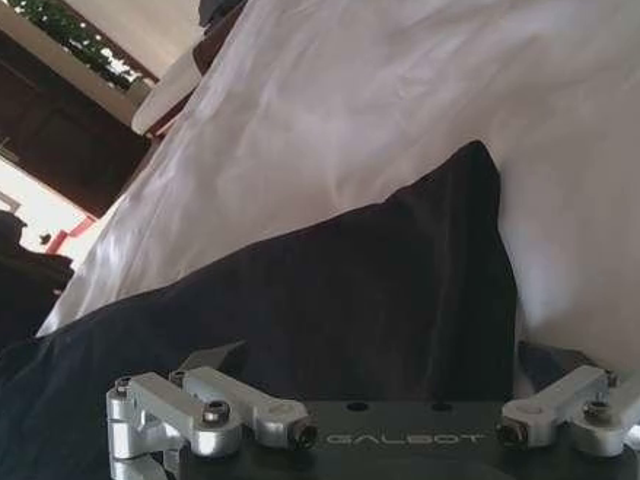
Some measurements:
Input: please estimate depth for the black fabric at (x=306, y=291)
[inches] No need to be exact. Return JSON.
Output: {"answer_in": 12}
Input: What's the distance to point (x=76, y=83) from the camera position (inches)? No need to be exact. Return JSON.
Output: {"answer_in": 199}
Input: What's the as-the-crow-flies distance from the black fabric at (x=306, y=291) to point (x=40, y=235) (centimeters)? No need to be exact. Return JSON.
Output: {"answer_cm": 529}
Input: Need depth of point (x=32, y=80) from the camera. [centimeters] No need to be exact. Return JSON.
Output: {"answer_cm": 484}
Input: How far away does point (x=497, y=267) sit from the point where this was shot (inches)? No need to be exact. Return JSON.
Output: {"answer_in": 9}
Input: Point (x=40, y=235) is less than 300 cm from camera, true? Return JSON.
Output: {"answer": false}
